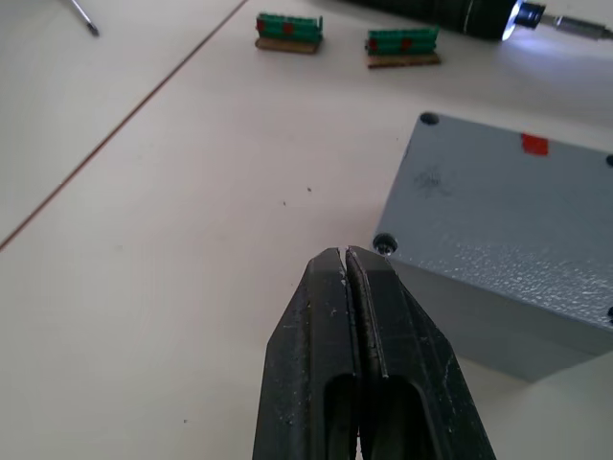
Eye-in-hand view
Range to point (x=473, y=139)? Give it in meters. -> That's 0.143 m.
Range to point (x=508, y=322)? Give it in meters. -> That's 0.117 m.
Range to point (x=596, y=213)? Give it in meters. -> That's 0.121 m.
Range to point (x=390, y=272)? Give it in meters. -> That's 0.077 m.
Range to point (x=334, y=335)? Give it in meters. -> That's 0.064 m.
